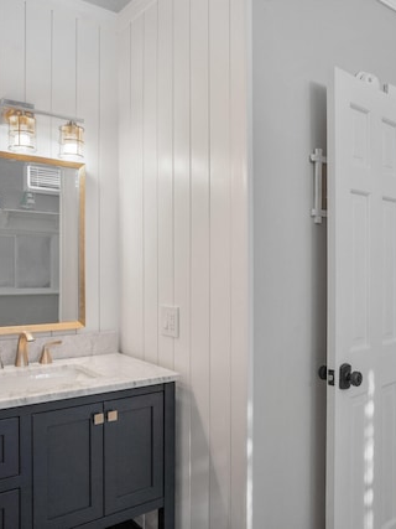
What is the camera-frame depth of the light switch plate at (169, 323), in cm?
203.7
